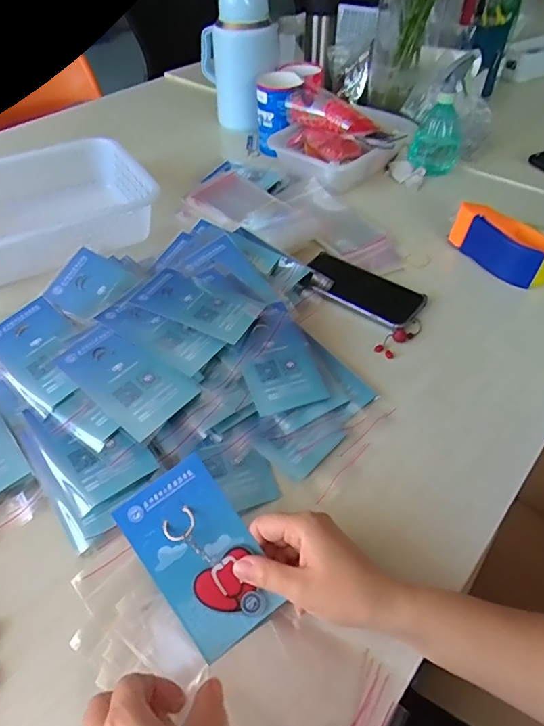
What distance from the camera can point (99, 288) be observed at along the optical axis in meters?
0.572

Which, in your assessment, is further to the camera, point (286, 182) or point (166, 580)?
point (286, 182)

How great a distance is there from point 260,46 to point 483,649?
1.045 meters

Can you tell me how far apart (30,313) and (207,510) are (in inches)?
12.86

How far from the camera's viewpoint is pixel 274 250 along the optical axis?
66.0 cm

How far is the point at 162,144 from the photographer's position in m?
1.130

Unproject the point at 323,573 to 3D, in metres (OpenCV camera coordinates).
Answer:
(0.036, 0.148, 0.345)

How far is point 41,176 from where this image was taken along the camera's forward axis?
84.3 cm

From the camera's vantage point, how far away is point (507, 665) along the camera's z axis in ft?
1.082

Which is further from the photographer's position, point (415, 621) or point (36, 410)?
point (36, 410)

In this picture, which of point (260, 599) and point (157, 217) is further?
point (157, 217)

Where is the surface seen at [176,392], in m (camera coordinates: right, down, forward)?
(-0.096, 0.030, 0.485)

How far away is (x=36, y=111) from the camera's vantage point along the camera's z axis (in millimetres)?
1320

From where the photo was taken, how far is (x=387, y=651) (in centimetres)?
36.8

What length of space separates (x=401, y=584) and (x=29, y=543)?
0.314 m

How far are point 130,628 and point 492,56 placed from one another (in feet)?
4.436

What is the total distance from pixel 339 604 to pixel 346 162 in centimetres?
74.3

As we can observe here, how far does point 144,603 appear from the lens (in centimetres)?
39.1

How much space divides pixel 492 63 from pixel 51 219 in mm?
1045

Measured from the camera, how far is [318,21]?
100.5 cm

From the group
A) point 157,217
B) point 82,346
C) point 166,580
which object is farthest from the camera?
point 157,217

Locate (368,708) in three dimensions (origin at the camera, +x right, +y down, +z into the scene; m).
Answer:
(0.068, 0.242, 0.345)

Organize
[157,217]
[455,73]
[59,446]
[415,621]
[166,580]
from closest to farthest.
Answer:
[415,621]
[166,580]
[59,446]
[455,73]
[157,217]
